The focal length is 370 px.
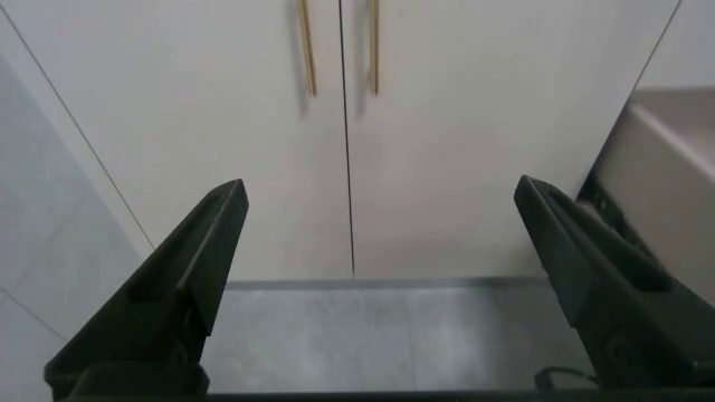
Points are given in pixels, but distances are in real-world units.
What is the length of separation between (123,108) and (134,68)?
0.081 metres

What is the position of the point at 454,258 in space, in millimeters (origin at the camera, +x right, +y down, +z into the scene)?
(208, 115, 780)

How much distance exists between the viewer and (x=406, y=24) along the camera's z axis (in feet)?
1.577

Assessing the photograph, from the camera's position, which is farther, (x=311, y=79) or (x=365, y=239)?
(x=365, y=239)

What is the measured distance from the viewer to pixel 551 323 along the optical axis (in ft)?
2.736

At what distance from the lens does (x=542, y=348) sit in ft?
2.618

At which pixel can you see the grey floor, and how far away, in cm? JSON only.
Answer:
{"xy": [390, 334], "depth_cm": 82.2}

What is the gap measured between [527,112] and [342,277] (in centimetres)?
52.6

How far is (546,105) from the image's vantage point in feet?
1.788

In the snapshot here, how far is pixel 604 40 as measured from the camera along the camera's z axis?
0.481 meters

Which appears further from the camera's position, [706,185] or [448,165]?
[448,165]

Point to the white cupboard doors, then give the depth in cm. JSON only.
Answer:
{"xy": [448, 168], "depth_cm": 63.1}

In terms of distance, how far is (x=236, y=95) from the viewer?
1.808 feet

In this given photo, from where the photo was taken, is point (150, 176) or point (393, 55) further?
point (150, 176)

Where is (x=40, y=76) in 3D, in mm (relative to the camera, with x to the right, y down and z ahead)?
(-481, -195, 549)

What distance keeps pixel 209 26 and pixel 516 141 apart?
1.601ft

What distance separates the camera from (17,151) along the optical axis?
1.815ft

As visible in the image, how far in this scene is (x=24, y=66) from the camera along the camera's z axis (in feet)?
1.770

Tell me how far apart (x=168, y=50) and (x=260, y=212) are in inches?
12.73
